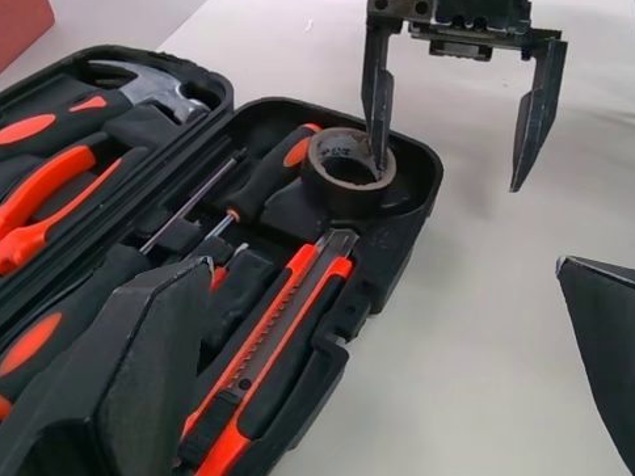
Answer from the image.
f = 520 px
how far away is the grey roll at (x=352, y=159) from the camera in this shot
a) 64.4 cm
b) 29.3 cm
b
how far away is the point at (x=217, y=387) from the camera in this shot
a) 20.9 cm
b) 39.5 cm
a
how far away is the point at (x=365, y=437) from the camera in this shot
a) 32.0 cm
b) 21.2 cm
b
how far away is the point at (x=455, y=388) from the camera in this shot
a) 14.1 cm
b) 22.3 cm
b
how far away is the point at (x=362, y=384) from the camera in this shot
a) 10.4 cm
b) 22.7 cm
b
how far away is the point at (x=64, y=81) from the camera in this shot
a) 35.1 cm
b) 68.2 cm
a
